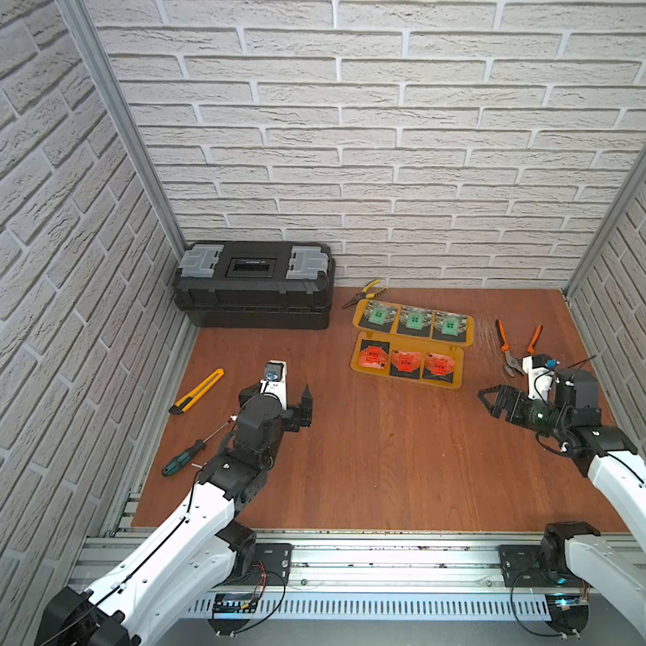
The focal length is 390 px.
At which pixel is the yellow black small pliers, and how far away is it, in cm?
(368, 292), 121.9 cm
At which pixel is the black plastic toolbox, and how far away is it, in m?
(266, 285), 1.009 m
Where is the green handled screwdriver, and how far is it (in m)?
(186, 455), 0.869 m
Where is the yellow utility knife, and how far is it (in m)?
(207, 385), 0.997 m
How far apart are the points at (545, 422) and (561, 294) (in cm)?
68.4
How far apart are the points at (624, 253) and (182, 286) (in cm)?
115.5
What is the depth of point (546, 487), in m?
0.856
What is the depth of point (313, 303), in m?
1.021
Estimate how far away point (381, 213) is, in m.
1.063
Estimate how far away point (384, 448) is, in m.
0.910
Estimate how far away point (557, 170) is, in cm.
97.0
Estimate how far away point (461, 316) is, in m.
0.969
